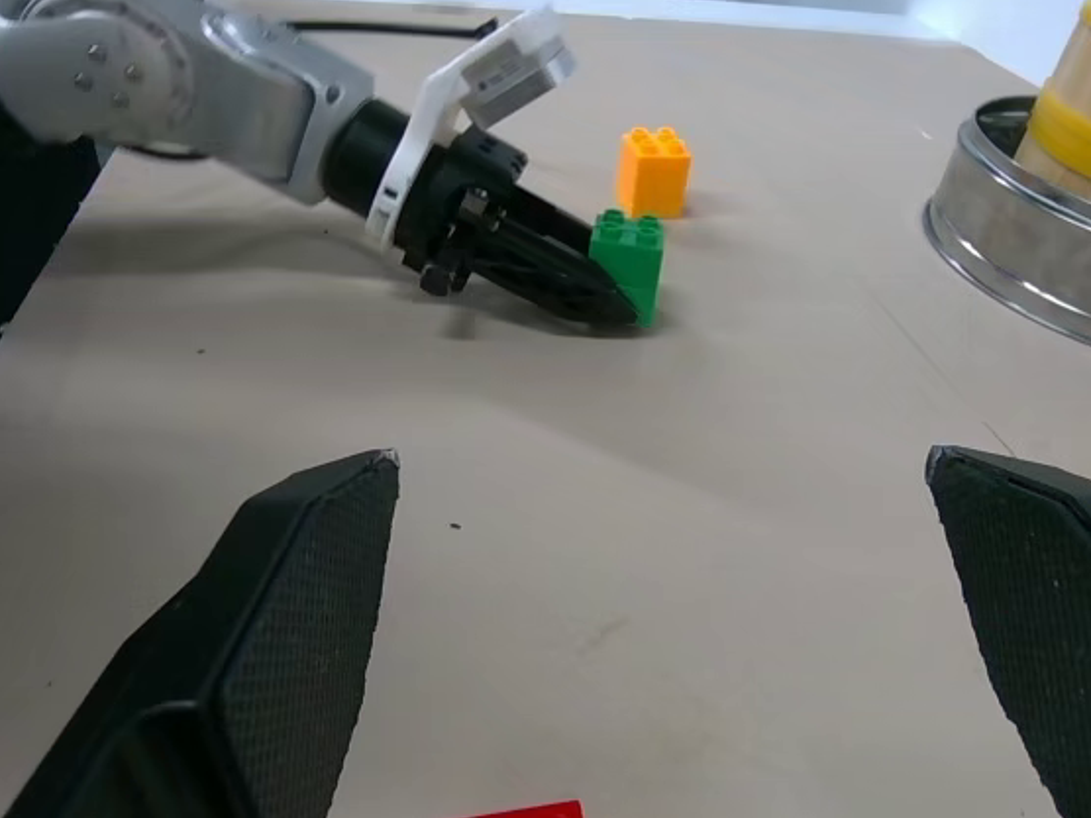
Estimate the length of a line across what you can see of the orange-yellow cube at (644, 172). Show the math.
Physical span ≈ 3.8 cm
Edge pixels: (619, 172), (687, 172)
Apparent span = 687 − 619 = 68 px
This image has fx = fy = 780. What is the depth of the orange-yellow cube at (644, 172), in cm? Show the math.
Depth = focal length × physical span ÷ apparent span = 780 × 3.8 ÷ 68 = 43.6 cm
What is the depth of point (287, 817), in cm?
6.6
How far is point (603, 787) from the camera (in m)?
0.186
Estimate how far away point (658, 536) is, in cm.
25.0
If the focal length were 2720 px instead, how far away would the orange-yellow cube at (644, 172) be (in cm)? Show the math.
Depth = focal length × physical span ÷ apparent span = 2720 × 3.8 ÷ 68 = 152.0 cm
